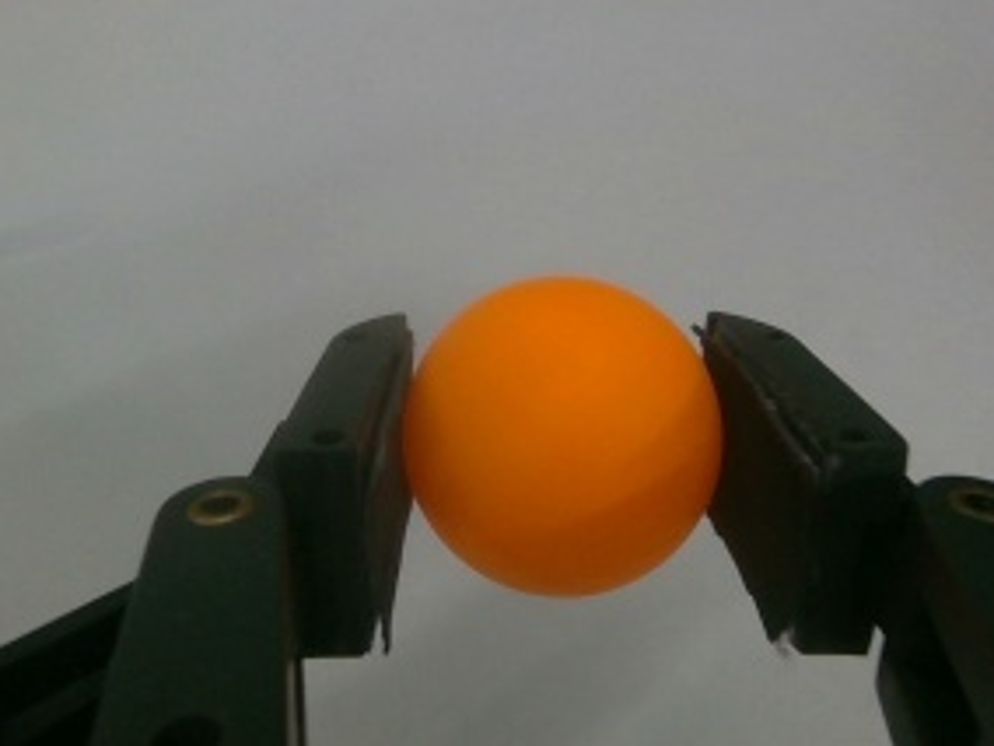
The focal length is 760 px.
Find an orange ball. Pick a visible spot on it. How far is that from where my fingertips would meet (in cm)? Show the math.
Where the fingertips would meet: at (548, 379), depth ~ 11.4 cm
Orange ball: at (561, 408), depth ~ 7.3 cm
Ahead = object depth - fingertip depth = 7.3 - 11.4 = -4.1 cm
Right of the fingertips ~ -0.2 cm
Down from the fingertips ~ 0.0 cm
Total distance = sqrt(ahead**2 + right**2 + down**2) = sqrt((-4.1)**2 + (-0.2)**2 + 0.0**2) = 4.1 cm
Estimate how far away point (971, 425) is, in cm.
22.8
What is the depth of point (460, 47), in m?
0.28
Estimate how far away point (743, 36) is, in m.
0.32
